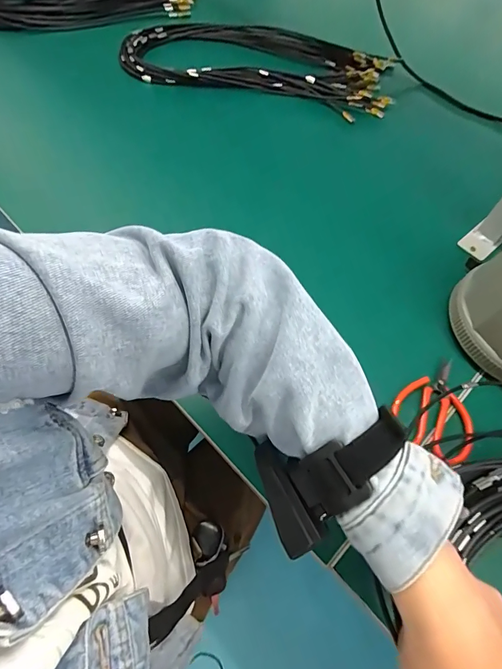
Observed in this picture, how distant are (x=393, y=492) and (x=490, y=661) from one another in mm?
96

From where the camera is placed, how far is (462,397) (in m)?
0.40

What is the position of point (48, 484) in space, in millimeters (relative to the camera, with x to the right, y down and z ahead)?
(-109, 81, 201)

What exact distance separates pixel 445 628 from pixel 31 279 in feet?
0.85

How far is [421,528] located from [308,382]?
0.09 m

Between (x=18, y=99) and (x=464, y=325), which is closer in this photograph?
(x=464, y=325)

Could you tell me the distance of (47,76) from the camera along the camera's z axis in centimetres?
88.5

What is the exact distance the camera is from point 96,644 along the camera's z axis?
0.19 meters

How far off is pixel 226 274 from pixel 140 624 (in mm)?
215

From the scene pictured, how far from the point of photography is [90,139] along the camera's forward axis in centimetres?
107.0

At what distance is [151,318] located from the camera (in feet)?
0.62

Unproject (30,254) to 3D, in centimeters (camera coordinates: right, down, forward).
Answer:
(-9.7, -3.5, 16.4)

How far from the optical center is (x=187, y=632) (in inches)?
16.44

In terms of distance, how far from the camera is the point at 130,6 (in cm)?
82.7

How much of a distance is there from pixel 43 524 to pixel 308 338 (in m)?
0.17

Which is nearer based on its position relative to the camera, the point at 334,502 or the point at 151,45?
the point at 334,502

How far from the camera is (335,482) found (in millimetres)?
206

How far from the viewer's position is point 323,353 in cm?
21.5

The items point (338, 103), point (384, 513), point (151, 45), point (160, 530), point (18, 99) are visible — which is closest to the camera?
point (384, 513)

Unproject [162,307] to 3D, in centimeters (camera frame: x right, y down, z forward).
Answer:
(-4.6, -1.4, 19.5)

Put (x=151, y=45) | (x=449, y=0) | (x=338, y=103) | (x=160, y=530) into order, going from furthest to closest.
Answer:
(x=449, y=0) > (x=151, y=45) > (x=338, y=103) > (x=160, y=530)

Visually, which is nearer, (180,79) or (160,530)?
(160,530)

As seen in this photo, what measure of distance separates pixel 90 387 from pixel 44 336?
34 millimetres
